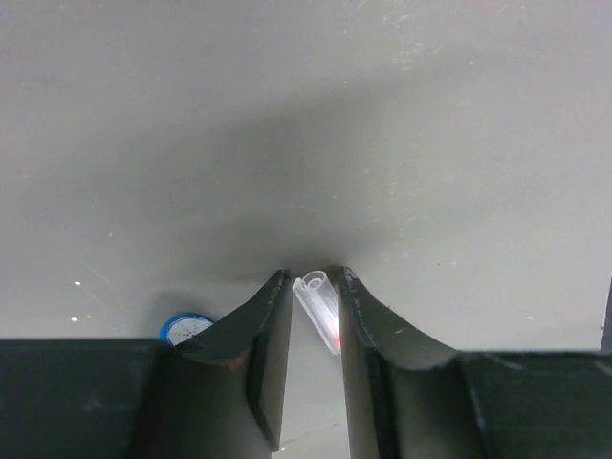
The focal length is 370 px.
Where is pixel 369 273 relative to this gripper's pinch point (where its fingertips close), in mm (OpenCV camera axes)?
(23, -2, 1)

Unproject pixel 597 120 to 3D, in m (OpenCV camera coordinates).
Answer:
(0.093, -0.036, 0.120)

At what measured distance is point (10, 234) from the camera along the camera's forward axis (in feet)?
0.454

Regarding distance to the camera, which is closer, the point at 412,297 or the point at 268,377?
the point at 268,377

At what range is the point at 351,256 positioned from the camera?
0.145m

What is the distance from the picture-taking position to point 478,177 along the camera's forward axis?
13.0cm

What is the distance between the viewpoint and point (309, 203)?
0.134 m

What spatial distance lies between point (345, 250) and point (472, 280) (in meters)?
0.055

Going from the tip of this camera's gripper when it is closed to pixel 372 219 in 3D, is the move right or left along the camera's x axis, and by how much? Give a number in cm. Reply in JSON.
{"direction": "right", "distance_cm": 2.2}

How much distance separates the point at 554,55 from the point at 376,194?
6.7 centimetres

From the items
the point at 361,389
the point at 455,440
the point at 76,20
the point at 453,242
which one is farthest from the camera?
the point at 453,242

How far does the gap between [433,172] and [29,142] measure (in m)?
0.135

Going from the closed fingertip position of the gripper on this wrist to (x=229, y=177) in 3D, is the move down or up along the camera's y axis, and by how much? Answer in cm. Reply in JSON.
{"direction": "up", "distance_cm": 3.7}

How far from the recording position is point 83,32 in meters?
0.105

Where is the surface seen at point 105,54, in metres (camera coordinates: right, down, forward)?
(-0.060, -0.051, 0.109)

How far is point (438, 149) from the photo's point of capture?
124 mm

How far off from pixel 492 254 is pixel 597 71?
2.71 inches

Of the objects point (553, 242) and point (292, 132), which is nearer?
point (292, 132)

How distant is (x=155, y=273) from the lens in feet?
0.487

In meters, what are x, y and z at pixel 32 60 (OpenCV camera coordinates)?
(-0.082, -0.050, 0.109)

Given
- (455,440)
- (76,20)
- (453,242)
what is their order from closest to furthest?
1. (455,440)
2. (76,20)
3. (453,242)

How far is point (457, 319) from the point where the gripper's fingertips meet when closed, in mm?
68

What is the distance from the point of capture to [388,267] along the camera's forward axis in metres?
0.148

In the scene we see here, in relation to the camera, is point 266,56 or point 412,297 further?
point 412,297

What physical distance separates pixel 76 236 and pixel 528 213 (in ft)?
0.554

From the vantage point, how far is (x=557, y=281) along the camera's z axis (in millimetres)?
153
